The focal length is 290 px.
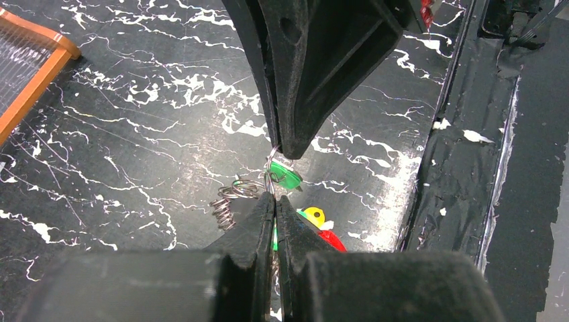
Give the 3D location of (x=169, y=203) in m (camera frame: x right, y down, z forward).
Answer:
(-0.116, 0.042, 0.306)

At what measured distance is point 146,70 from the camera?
1.198 feet

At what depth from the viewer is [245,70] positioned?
0.35 m

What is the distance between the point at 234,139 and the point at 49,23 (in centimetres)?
33.8

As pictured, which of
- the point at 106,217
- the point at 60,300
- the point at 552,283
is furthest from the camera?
the point at 106,217

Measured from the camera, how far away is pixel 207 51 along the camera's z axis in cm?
36.6

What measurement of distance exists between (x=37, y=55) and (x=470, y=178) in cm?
54.0

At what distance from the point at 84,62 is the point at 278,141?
0.36m

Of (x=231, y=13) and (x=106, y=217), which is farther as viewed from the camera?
(x=106, y=217)

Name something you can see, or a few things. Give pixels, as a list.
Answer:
- keyring [236, 192]
- green key [286, 177]

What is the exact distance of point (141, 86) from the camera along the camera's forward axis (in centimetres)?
35.8

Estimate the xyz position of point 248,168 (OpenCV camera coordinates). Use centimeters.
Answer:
(-3.3, 0.5, 31.1)

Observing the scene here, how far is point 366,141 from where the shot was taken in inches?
12.15

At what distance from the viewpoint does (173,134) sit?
33.3 centimetres

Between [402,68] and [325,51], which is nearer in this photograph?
[325,51]

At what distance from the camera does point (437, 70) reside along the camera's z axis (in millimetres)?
329

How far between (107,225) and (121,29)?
265 mm

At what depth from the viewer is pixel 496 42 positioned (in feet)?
1.10
